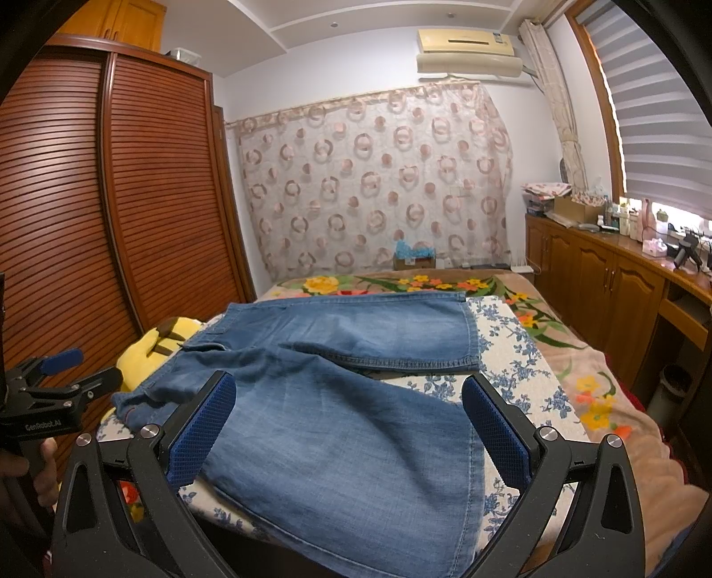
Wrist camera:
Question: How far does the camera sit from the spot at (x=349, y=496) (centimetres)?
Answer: 18.7 centimetres

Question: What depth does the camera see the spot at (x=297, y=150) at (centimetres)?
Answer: 202.2 centimetres

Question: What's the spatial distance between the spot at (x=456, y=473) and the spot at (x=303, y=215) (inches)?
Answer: 88.5 inches

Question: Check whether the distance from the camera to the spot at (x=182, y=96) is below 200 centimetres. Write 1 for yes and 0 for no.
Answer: 1

